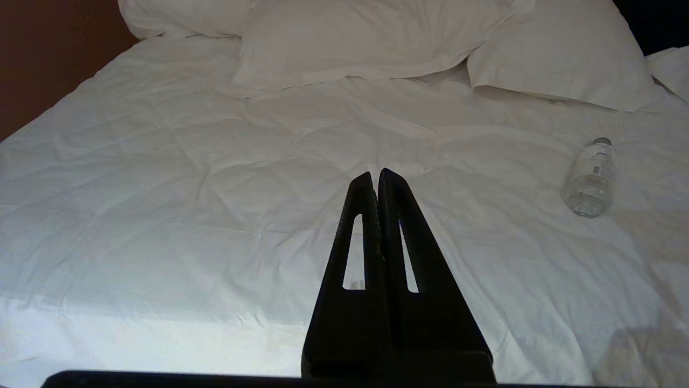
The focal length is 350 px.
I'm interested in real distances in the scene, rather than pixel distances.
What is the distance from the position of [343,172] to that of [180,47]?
2.701 ft

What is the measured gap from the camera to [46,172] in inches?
27.13

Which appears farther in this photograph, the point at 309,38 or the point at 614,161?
the point at 309,38

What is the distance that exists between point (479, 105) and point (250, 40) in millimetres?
624

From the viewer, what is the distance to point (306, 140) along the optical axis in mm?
753

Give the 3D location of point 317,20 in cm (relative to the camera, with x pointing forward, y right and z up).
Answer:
(89.7, -7.3, 46.1)

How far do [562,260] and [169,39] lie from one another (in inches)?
50.62

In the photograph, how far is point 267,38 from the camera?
0.919m

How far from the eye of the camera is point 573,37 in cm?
79.8

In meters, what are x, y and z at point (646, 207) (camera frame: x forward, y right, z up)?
(0.590, 0.511, -0.014)

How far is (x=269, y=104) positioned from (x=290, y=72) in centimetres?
12.6

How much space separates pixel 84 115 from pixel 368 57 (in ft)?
2.347

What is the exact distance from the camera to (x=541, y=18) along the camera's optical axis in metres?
0.818

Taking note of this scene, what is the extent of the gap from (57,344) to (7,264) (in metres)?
0.154

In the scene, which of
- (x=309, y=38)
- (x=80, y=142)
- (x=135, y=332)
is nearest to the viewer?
(x=135, y=332)

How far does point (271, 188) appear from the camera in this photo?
0.640m

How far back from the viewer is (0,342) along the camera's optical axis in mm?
538

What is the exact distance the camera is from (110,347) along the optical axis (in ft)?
1.688

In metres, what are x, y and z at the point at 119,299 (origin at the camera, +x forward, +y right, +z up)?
(0.509, -0.333, -0.148)

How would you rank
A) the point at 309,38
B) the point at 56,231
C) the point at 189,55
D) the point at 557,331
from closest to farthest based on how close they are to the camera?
the point at 557,331, the point at 56,231, the point at 309,38, the point at 189,55

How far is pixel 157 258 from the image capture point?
1.775ft

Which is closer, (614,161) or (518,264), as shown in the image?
(518,264)
